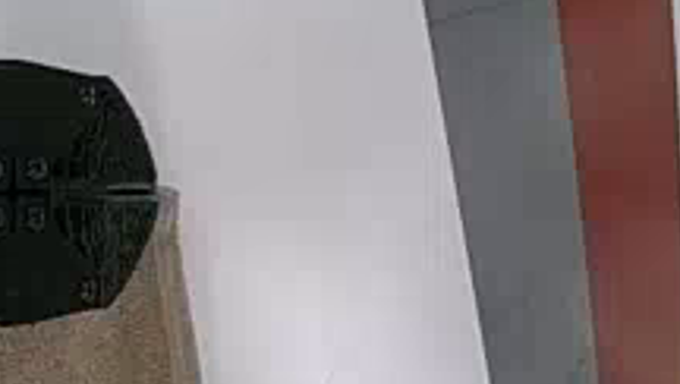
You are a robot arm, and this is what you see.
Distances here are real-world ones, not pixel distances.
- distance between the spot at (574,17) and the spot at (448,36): 0.6 meters.
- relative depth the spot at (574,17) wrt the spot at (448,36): 0.4 meters.
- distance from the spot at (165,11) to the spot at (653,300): 2.7 meters.
